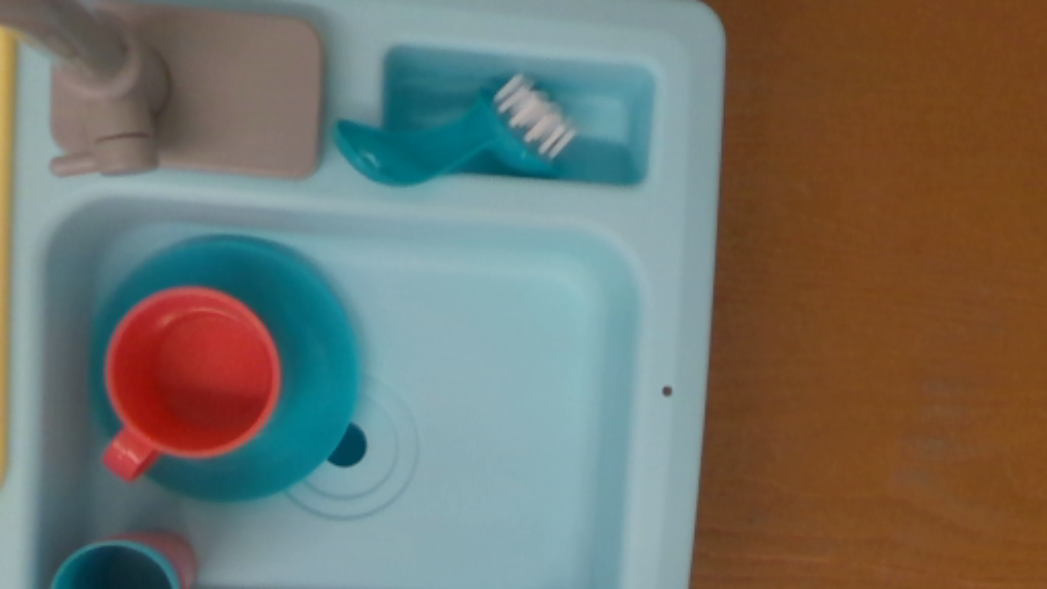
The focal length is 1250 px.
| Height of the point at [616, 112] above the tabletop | 56mm |
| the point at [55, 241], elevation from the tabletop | 91mm |
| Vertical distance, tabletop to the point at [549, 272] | 38mm |
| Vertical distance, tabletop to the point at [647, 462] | 98mm |
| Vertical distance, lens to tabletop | 527mm |
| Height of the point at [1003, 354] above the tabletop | 0mm |
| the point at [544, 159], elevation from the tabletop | 84mm |
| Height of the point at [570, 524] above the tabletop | 40mm |
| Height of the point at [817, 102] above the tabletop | 0mm |
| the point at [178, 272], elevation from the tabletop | 43mm |
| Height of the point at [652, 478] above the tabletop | 99mm |
